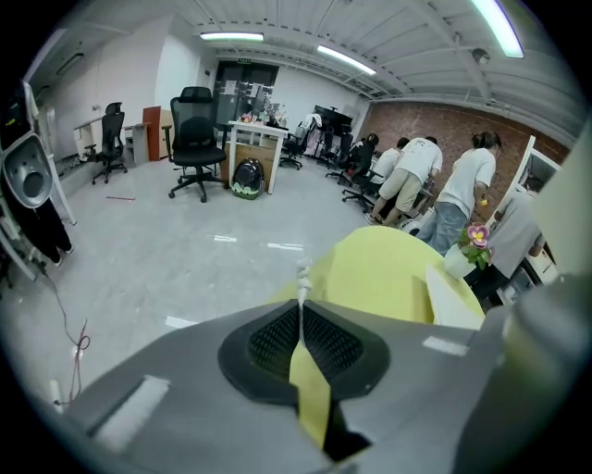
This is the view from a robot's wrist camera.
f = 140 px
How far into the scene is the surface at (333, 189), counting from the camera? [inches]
about 100.2 inches
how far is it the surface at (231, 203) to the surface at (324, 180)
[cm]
about 209.5 centimetres
